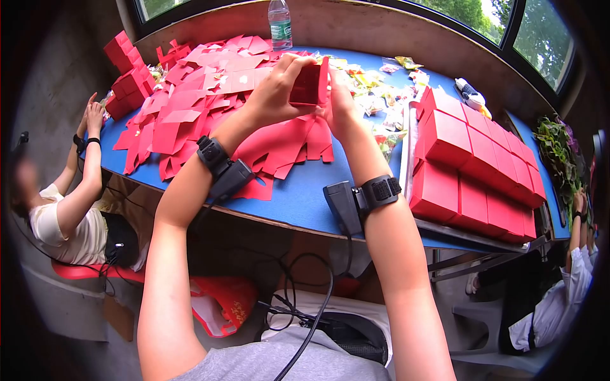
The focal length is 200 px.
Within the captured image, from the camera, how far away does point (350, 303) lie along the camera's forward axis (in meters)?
0.456

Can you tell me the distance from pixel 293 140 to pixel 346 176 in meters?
0.107

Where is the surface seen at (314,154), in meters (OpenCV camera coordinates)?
(0.011, -0.044, 0.328)

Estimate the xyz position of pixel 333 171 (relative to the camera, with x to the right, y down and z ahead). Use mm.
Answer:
(41, -15, 318)

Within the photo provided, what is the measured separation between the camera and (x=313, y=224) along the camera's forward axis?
27.4 cm

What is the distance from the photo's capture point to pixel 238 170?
266mm

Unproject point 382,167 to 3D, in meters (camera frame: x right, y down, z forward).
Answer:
(0.095, -0.018, 0.237)

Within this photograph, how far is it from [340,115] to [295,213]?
154 mm

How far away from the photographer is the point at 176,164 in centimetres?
30.9

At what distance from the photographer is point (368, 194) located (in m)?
0.236

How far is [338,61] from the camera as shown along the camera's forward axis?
1.531 feet

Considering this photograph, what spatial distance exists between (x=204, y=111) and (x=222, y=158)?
0.478ft

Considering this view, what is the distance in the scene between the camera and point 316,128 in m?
0.351

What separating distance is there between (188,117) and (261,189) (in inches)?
8.54

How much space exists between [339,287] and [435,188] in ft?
1.453

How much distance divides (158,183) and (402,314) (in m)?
0.457

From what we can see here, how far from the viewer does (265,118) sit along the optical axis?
0.268m

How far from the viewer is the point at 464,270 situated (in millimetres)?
879
